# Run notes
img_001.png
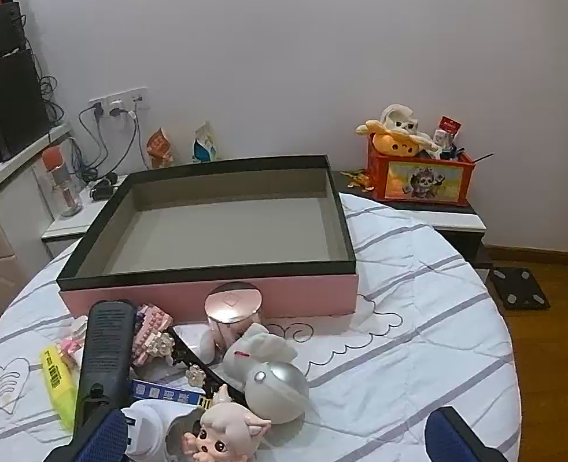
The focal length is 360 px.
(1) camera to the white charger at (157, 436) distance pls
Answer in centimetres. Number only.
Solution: 18.0
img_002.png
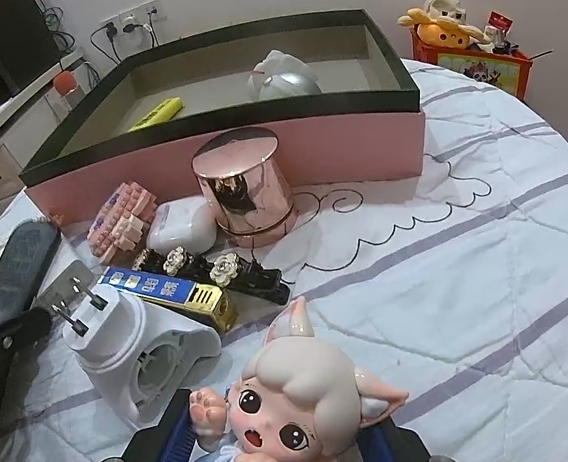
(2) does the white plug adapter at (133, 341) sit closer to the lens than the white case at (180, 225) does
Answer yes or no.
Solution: yes
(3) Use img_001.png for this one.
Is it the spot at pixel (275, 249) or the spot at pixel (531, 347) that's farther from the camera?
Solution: spot at pixel (531, 347)
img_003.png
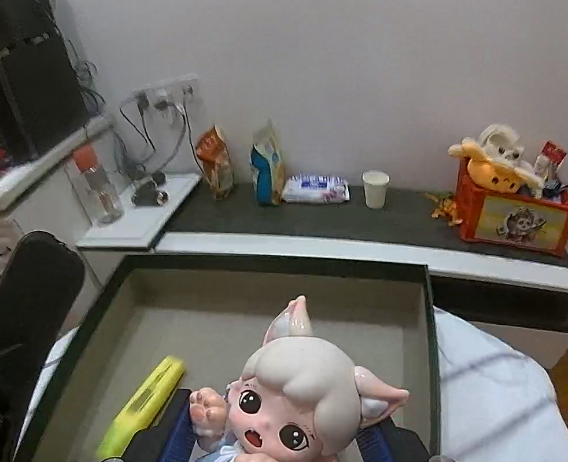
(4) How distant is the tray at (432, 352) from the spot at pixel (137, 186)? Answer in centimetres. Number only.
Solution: 119.6
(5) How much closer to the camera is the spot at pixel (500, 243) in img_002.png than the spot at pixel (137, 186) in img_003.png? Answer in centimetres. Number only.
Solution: 104.1
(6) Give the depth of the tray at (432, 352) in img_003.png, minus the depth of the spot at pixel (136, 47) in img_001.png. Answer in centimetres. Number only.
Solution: -87.3
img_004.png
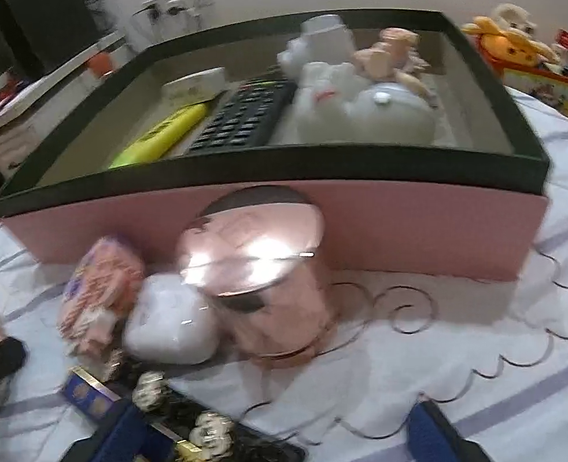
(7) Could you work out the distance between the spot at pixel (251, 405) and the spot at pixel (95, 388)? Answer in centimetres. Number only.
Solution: 6.3
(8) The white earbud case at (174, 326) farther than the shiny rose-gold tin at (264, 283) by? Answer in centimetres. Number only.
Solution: 3.2
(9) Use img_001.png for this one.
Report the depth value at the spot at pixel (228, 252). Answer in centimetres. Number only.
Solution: 39.8
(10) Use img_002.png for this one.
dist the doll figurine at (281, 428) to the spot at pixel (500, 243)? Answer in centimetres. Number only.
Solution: 15.0
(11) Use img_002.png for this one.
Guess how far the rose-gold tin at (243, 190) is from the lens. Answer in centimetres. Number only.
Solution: 17.3
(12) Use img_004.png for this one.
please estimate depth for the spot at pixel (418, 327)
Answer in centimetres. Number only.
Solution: 12.4
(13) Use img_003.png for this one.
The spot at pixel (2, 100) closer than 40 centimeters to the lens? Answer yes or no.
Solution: no
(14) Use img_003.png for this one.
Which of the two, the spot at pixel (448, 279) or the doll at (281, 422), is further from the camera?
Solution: spot at pixel (448, 279)
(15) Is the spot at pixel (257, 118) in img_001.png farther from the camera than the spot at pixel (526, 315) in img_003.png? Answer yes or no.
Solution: yes
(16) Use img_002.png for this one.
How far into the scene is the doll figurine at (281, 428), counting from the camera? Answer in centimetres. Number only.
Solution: 8.0
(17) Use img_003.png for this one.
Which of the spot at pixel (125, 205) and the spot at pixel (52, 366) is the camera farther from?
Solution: spot at pixel (125, 205)
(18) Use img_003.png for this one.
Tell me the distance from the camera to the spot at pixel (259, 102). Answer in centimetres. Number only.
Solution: 103.4
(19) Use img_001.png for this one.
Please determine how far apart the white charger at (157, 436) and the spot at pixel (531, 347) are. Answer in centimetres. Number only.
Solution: 137.9
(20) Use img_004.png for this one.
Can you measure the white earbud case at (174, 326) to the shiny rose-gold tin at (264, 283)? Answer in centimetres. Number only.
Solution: 5.3
